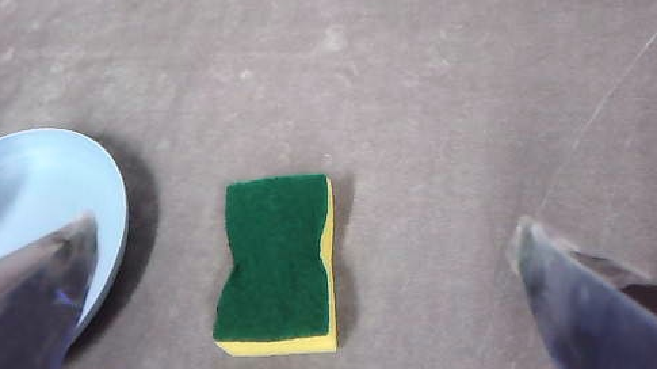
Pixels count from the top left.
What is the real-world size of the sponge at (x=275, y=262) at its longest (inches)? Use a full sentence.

The maximum extent of the sponge at (x=275, y=262) is roughly 4.1 in.

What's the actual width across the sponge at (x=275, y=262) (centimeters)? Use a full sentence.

The physical width of the sponge at (x=275, y=262) comes out to 6.1 cm.

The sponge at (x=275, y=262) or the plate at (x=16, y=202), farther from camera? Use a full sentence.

In this photo, of the sponge at (x=275, y=262) and the plate at (x=16, y=202), the more distant one is the plate.

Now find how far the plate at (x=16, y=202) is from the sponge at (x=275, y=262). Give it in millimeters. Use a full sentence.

Going straight from the sponge at (x=275, y=262) to the plate at (x=16, y=202) covers 229 mm.

